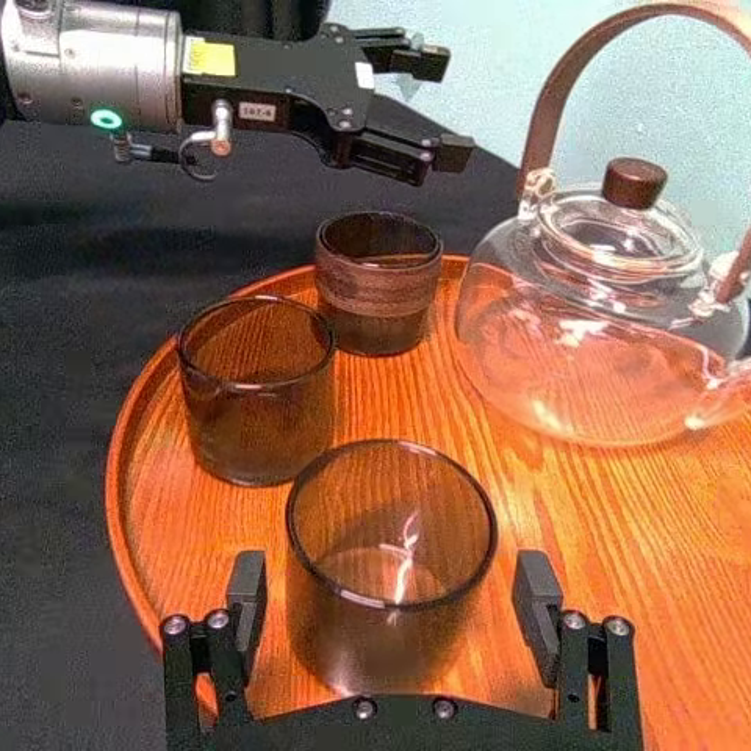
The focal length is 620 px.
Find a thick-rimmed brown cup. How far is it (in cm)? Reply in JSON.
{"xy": [388, 249], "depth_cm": 37.6}
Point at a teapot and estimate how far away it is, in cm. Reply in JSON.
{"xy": [601, 329], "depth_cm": 27.3}
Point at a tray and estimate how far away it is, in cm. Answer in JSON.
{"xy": [718, 535], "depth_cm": 26.8}
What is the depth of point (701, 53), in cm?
44.2
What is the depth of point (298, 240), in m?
0.472
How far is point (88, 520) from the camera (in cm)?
25.7
